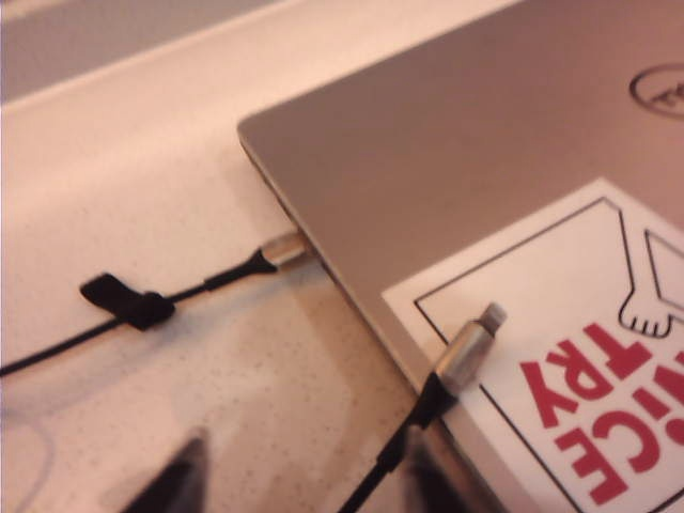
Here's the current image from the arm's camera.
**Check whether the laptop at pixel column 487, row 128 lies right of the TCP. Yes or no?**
yes

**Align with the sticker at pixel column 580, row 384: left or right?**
right

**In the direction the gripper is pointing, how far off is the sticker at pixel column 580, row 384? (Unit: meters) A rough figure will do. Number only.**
0.03

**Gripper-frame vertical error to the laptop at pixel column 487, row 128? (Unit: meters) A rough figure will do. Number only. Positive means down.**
-0.03

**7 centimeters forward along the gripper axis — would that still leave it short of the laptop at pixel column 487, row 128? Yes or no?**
yes

